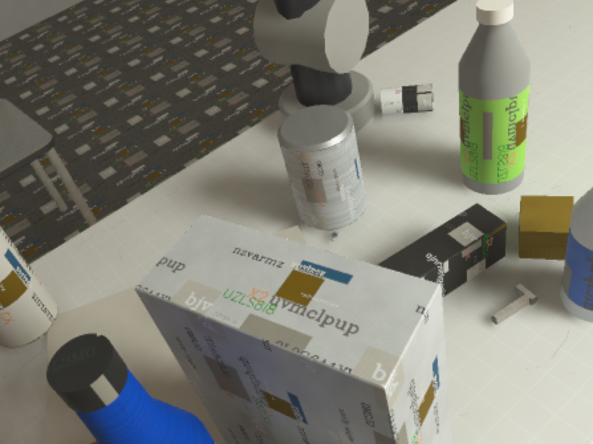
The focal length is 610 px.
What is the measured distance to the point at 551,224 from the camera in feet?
1.729

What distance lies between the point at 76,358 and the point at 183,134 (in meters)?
2.192

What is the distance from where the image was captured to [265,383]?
33.6cm

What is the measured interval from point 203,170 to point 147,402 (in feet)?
1.609

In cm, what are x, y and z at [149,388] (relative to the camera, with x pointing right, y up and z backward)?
(-12.9, -14.6, -52.8)

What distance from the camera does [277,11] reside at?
672mm

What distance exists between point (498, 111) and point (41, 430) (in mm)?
492

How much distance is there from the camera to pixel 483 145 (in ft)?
1.900

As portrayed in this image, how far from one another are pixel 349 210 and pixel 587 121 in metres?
0.291

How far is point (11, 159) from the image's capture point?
63.10 inches

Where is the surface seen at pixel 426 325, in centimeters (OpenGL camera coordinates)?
(6.3, -5.0, -29.6)

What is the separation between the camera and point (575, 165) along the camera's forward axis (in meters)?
0.625

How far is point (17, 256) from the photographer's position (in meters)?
0.563

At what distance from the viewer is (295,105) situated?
75.3cm

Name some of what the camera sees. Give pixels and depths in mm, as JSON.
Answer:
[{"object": "battery", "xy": [406, 100], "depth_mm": 728}, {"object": "bottle", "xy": [494, 101], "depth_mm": 543}, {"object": "can", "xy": [324, 166], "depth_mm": 567}]
